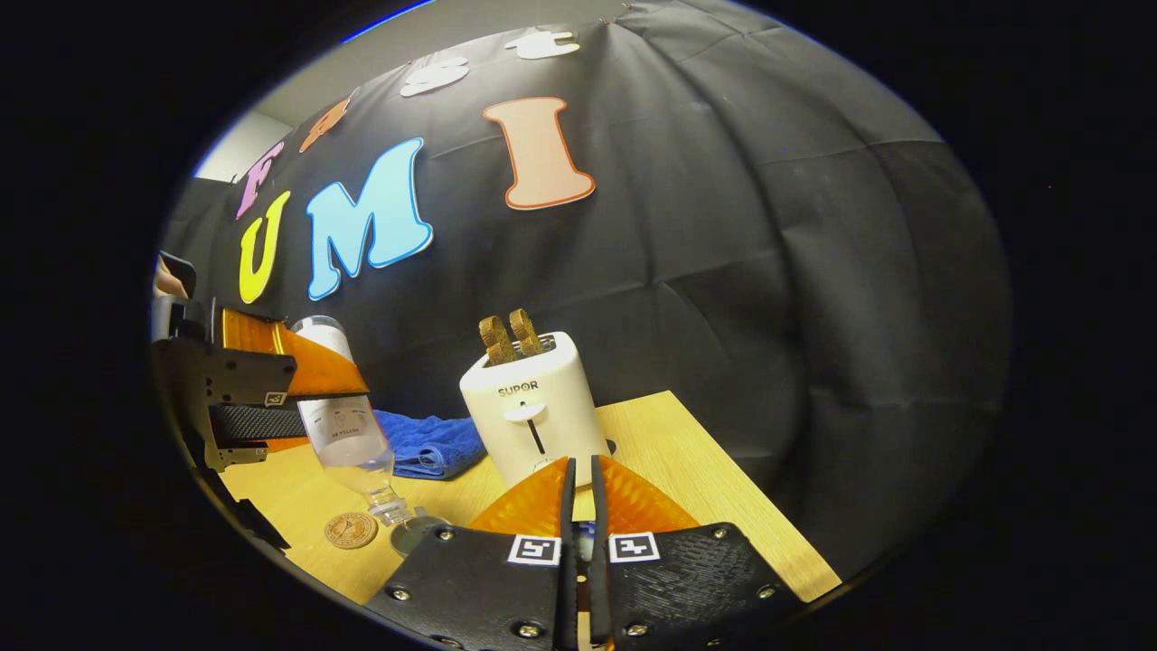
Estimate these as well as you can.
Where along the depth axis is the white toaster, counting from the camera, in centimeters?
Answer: 23 centimeters, roughly.
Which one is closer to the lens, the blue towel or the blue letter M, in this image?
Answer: The blue towel, it seems.
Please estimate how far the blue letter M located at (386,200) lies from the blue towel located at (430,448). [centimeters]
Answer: I get 49 centimeters.
